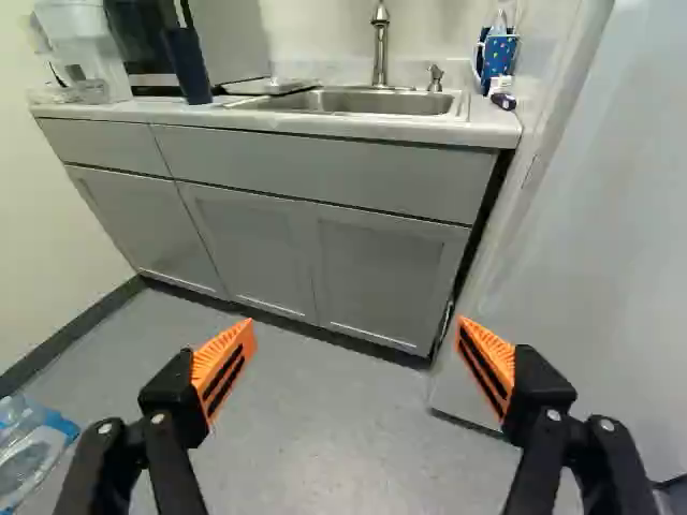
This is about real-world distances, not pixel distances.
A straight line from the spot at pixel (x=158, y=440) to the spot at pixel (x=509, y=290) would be 53 centimetres long.
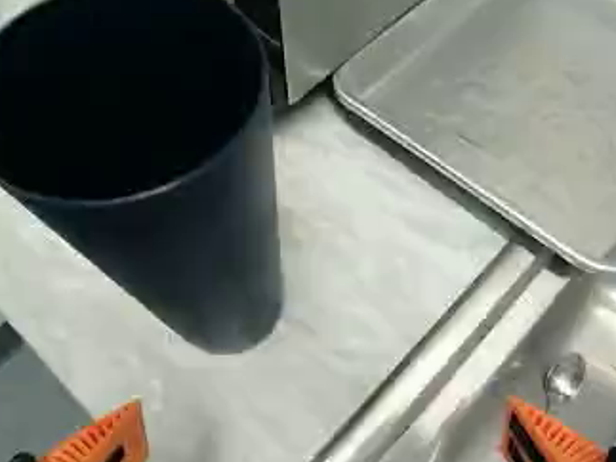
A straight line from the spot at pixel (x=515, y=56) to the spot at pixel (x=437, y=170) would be 13 centimetres long.
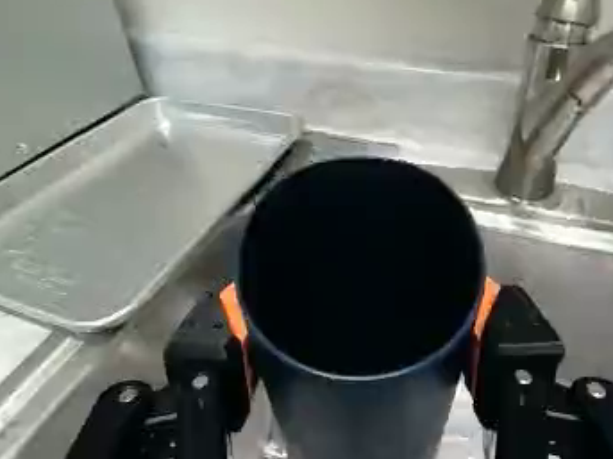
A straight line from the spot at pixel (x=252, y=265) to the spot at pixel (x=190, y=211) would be 29 centimetres long.
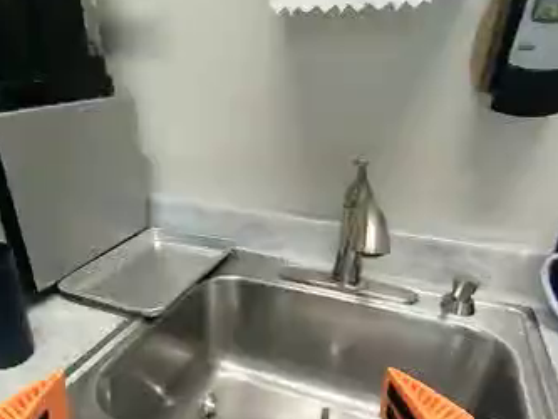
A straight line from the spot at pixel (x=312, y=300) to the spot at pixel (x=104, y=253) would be 44 centimetres long.
